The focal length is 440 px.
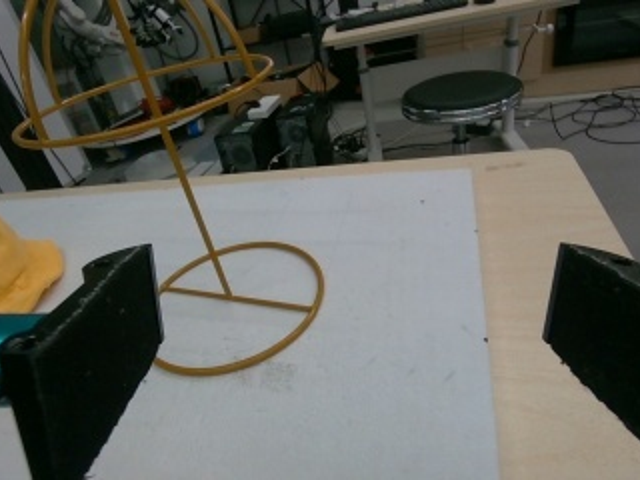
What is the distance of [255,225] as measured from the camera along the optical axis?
0.466 meters

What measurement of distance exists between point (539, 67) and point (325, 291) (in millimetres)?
2420

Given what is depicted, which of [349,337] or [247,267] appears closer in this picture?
[349,337]

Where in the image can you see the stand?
(213, 249)

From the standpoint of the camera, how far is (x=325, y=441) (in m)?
0.245

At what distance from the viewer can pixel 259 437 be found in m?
0.254

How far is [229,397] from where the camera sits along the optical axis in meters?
0.282

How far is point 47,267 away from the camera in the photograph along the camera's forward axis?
1.450ft

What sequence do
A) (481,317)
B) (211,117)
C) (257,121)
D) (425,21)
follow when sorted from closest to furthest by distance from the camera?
(481,317)
(425,21)
(257,121)
(211,117)

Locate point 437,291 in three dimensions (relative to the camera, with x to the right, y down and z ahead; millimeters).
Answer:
(88, 38, 331)

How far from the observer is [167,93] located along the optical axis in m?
3.174

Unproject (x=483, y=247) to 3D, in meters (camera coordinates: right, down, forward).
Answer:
(0.141, 0.006, 0.380)

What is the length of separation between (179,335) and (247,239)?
0.440 ft

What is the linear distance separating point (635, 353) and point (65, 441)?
9.1cm

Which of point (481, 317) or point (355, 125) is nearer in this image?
point (481, 317)

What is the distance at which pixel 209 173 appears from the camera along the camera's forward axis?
1926mm

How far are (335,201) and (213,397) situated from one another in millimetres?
257

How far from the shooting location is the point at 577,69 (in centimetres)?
224.2
